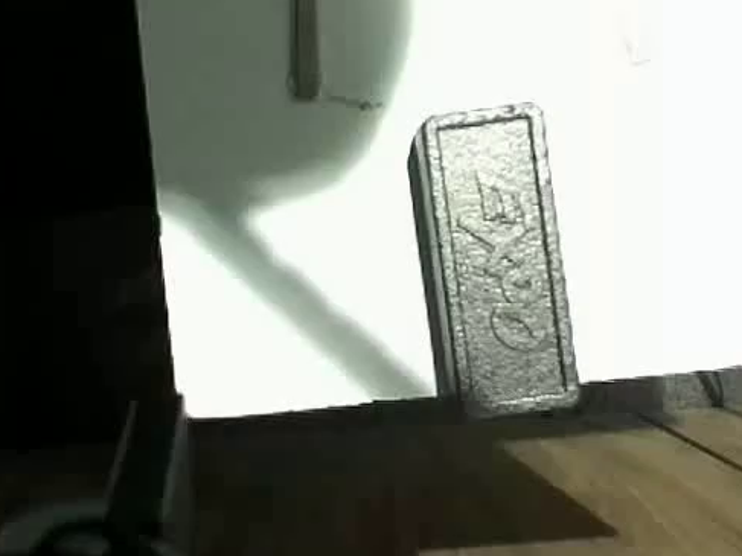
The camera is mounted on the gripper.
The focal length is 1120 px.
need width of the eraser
0.058 meters

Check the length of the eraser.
0.128 meters

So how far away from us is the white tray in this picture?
0.473 meters

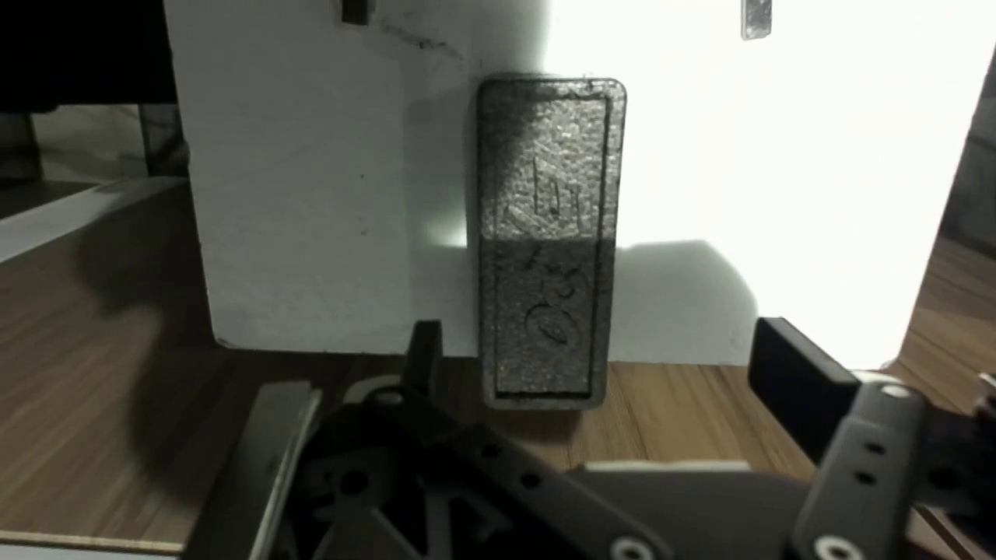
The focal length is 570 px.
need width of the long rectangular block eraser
0.050 meters

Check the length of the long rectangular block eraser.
0.123 meters

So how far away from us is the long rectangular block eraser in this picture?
0.207 meters

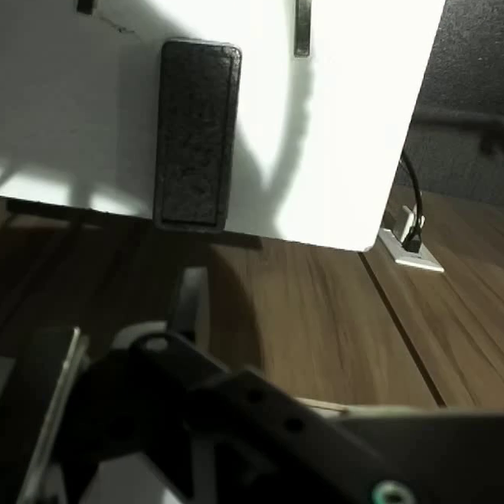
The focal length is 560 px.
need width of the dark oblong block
0.051 meters

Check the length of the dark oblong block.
0.127 meters

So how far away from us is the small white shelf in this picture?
0.384 meters

